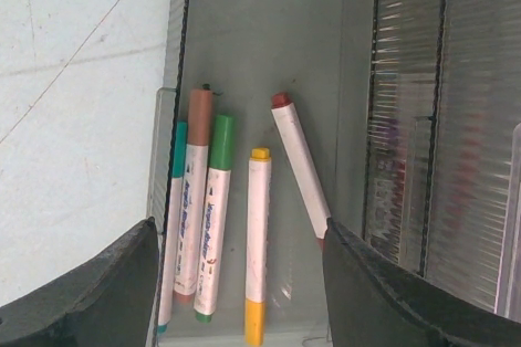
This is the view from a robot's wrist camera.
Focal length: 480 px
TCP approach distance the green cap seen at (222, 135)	10.3 centimetres.
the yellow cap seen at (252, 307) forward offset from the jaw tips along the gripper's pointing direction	4.1 centimetres.
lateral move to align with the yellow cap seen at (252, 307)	Right: 0.6 centimetres.
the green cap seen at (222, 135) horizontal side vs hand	Left.
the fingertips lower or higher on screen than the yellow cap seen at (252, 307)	Higher.
